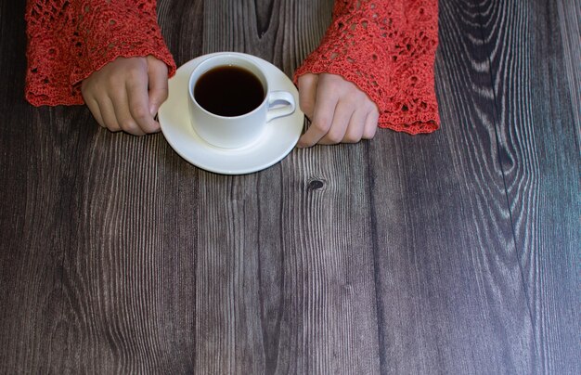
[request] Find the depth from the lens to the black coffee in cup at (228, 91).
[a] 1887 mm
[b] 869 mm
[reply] b
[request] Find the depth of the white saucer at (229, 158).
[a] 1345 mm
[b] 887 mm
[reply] b
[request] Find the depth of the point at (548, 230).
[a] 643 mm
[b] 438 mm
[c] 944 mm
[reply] c
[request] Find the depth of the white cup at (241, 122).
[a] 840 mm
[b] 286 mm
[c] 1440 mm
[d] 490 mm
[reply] a
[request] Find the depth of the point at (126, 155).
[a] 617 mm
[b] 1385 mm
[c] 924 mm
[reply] c
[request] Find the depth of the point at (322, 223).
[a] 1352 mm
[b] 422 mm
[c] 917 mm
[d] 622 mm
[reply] c
